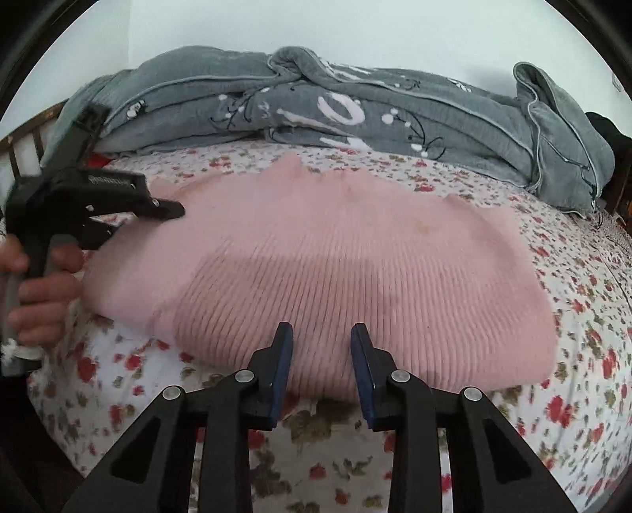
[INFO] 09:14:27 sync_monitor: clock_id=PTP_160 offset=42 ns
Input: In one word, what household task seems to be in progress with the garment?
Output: Folding
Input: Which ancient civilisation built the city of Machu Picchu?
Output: Machu Picchu was built by the Inca civilisation.
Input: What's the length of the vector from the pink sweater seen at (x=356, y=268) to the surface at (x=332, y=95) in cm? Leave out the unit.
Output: 41.6
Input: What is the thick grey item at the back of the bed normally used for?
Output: It is normally used to cover a person and keep them warm in bed.
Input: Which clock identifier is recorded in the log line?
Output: The recorded clock identifier is PTP_160.
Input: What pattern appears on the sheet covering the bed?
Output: The sheet has a floral pattern with red flowers and green leaves on a pale background.
